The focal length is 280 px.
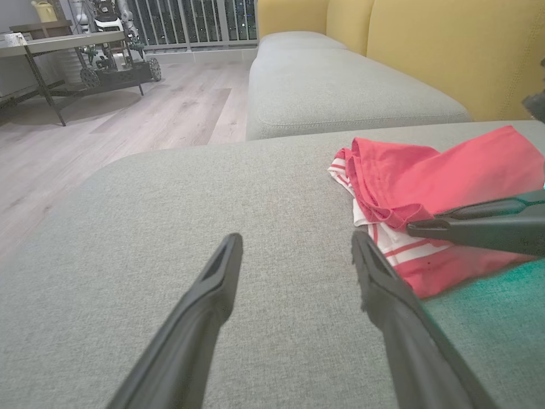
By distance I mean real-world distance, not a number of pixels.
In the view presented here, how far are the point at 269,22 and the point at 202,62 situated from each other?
1245mm

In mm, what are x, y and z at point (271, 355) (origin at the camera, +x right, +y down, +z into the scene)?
(0, 96, 172)

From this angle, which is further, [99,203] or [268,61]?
[268,61]

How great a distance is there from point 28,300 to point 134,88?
2870mm

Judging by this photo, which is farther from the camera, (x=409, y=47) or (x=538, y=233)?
(x=409, y=47)

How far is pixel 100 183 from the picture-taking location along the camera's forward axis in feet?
1.30

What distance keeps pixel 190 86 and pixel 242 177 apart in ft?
8.39

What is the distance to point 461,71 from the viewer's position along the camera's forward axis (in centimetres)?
74.5

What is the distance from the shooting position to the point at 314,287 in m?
0.20

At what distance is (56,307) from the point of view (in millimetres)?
220

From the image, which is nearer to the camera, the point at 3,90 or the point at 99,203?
the point at 99,203

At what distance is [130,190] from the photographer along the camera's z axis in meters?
0.36

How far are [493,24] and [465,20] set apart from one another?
11.6cm

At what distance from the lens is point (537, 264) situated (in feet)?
0.65

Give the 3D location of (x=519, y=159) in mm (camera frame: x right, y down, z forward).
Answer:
(226, -42, 232)

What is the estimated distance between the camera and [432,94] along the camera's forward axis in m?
0.72

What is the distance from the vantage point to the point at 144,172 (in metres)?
0.40

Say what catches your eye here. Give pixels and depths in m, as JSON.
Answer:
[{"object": "yellow backrest", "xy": [442, 45], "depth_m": 0.826}]
